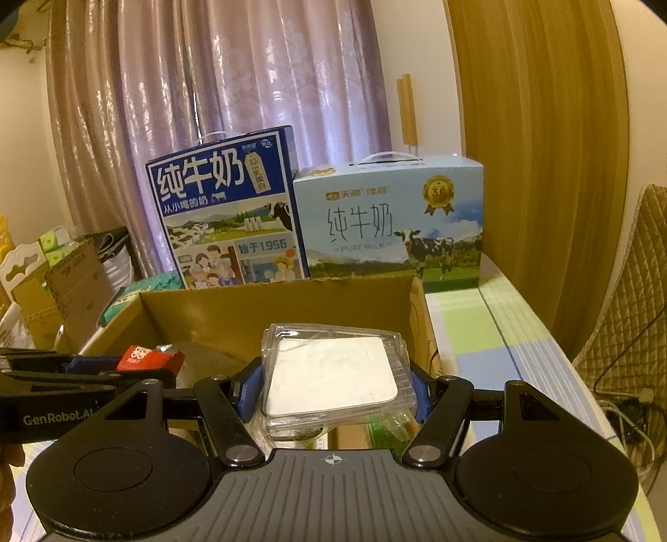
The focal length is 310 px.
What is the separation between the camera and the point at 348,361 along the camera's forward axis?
126 mm

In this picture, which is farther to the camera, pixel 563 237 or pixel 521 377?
pixel 563 237

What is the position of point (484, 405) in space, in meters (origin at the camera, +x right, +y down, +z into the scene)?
(0.046, 0.035, 0.081)

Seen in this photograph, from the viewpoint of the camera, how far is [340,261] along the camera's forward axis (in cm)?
46.7

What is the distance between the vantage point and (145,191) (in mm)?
1322

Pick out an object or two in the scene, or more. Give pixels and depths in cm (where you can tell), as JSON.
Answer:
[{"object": "clear plastic case", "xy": [333, 375]}, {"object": "curtain", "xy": [233, 84], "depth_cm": 112.0}]

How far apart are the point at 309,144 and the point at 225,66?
21.53 inches

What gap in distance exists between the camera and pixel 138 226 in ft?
4.473

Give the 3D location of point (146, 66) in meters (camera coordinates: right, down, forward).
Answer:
(-0.883, -1.064, 1.017)

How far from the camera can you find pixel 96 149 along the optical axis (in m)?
1.224

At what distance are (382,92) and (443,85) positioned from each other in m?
0.727

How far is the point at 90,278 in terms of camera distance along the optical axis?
104.8cm

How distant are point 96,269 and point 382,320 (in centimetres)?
135.4

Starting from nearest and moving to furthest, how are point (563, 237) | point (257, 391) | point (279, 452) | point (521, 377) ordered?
point (279, 452), point (257, 391), point (521, 377), point (563, 237)

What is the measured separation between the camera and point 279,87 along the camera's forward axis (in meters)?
1.130

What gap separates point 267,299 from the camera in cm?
32.0

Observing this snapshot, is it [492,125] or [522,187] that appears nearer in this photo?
[492,125]

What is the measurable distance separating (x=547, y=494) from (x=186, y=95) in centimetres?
154.5
